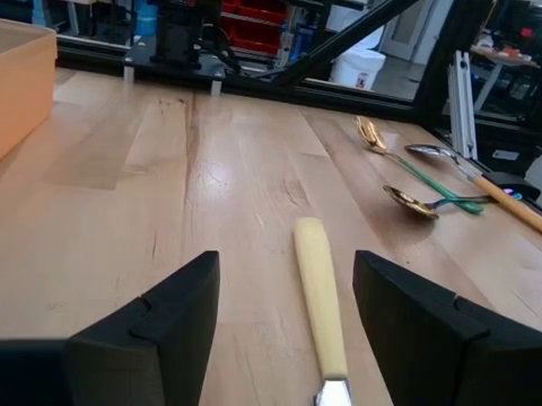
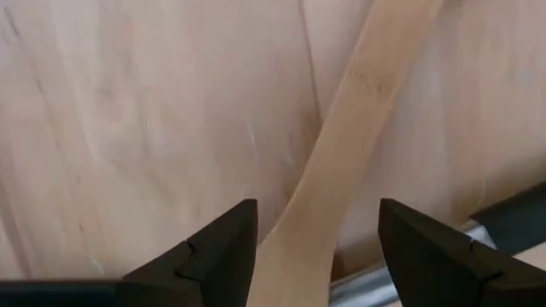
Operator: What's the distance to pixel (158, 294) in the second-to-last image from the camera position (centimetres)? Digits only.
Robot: 7.5
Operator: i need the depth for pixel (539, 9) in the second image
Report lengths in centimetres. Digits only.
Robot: 11.2
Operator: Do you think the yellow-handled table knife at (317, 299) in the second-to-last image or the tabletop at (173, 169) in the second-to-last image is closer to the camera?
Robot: yellow-handled table knife
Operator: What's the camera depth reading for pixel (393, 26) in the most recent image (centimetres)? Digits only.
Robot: 11.4
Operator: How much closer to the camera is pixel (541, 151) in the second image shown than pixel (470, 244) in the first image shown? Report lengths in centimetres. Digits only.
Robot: 15.6
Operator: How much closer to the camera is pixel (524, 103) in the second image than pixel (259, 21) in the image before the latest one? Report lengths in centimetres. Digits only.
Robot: 322.6
